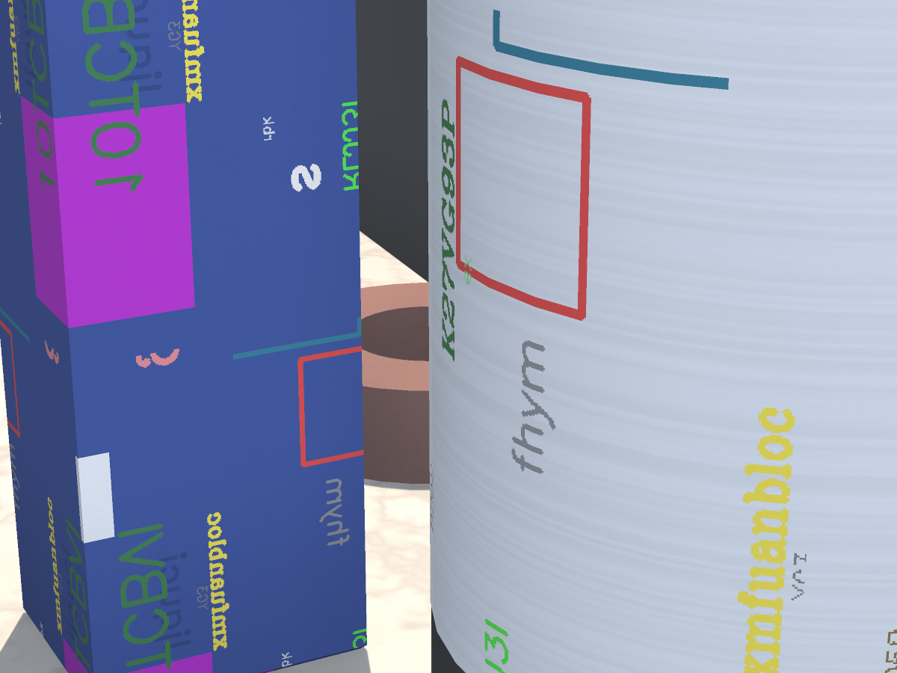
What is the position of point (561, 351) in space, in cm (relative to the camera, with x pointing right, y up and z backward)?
(1.1, -0.1, -19.9)

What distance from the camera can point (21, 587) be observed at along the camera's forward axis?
33.3 cm

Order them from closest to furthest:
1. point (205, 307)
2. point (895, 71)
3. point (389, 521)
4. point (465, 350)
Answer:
1. point (895, 71)
2. point (465, 350)
3. point (205, 307)
4. point (389, 521)

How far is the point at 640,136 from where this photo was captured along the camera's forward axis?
0.609ft

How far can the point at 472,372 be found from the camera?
0.21 meters

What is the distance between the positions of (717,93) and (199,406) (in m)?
0.12

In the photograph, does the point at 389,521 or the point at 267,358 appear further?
the point at 389,521

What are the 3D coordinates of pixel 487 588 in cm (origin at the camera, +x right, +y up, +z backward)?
(0.4, -2.8, -21.8)

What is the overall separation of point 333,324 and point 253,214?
0.02 m

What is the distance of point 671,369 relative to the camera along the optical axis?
191 millimetres

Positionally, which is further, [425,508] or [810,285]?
[425,508]

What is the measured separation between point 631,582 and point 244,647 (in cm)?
11.4

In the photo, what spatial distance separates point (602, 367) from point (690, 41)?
35mm

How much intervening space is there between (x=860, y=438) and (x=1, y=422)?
0.25 m

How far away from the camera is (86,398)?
276mm

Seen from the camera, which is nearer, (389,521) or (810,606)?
(810,606)

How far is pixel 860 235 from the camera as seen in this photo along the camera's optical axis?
7.16 inches

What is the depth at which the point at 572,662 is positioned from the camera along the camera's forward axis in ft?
0.69

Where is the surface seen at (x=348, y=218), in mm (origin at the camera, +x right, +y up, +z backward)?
(-15, 17, -287)

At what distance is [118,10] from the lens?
0.26m

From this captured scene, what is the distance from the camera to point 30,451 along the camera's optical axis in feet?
0.99

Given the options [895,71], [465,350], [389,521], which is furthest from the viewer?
[389,521]
